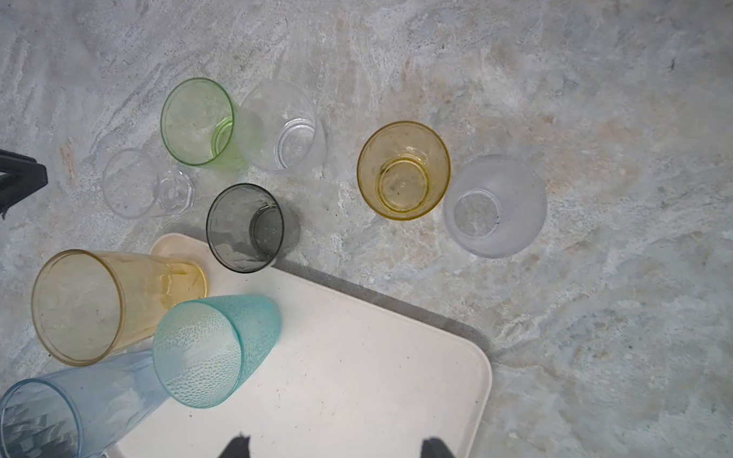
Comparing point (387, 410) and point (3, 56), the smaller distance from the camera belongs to point (387, 410).
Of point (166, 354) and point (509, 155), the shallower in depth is point (166, 354).
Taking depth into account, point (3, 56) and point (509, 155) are 0.632 m apart.
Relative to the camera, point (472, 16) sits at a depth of 0.381 m.
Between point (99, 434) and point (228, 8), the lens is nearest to point (99, 434).
